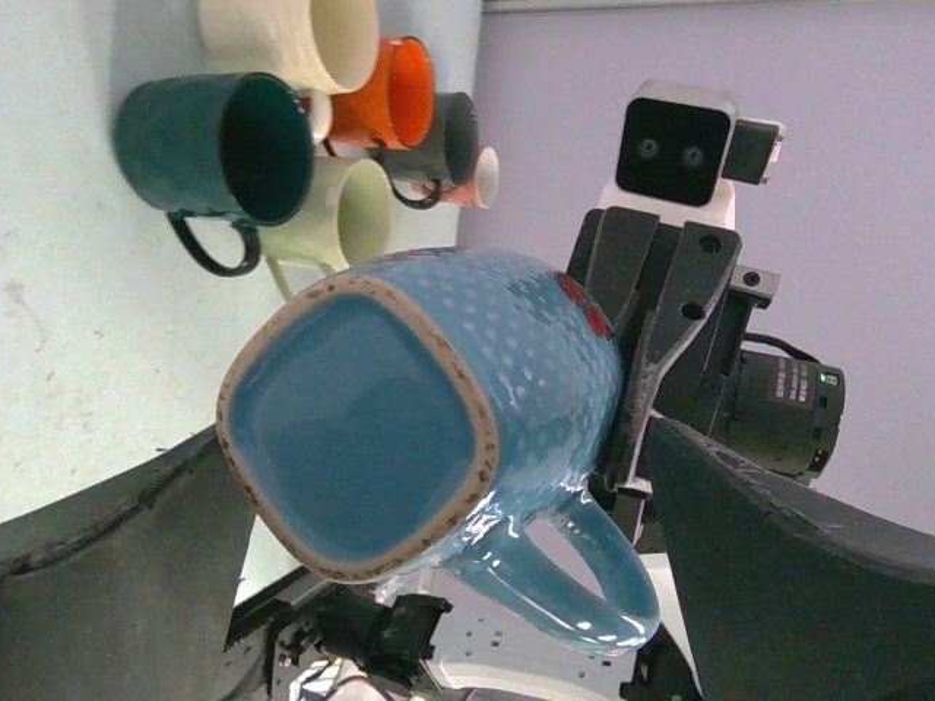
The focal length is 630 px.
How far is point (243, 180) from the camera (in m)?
0.421
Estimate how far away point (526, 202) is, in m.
0.885
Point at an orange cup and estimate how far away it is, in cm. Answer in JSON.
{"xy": [382, 113], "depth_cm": 49.7}
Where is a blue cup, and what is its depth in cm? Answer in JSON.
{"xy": [421, 390], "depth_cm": 10.5}
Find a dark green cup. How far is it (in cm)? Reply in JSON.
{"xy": [214, 149], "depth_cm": 33.5}
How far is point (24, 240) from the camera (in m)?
0.329
